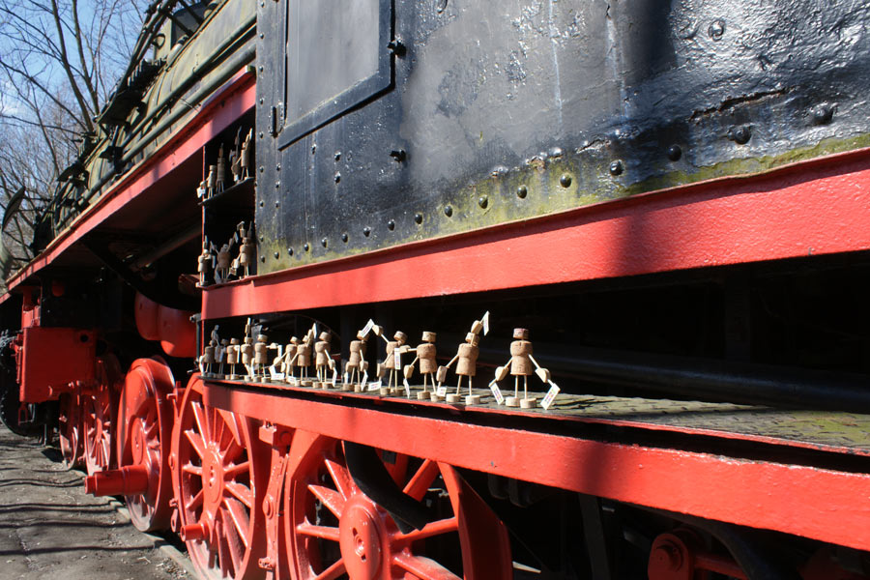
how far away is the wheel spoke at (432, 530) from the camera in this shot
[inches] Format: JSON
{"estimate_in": 162.6}
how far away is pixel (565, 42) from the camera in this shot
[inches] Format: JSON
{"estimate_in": 118.8}
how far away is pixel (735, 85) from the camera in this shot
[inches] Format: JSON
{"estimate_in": 104.9}
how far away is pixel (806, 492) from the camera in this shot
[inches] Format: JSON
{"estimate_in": 96.4}
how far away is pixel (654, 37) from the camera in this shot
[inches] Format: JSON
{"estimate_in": 110.4}
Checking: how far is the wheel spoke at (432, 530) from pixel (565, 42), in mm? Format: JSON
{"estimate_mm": 2177}
